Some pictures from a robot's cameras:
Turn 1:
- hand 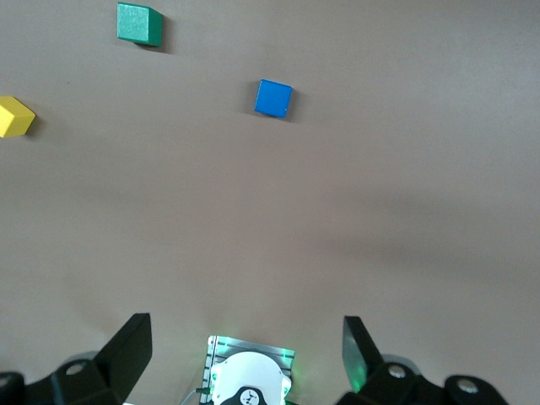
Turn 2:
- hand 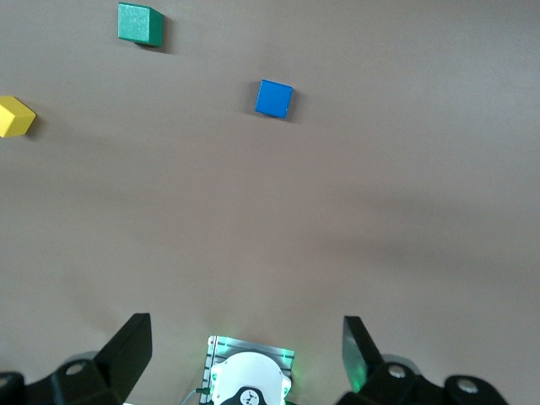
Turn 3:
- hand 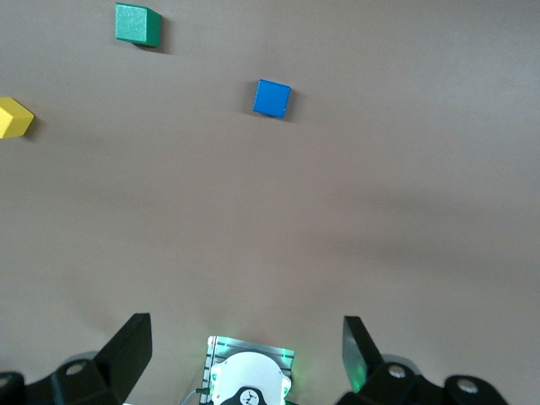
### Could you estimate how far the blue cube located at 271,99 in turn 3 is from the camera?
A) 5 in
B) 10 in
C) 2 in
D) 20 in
D

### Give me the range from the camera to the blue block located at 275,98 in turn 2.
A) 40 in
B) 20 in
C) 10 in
B

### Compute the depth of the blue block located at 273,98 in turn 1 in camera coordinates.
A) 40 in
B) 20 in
B

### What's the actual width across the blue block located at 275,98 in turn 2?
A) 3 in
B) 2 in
B

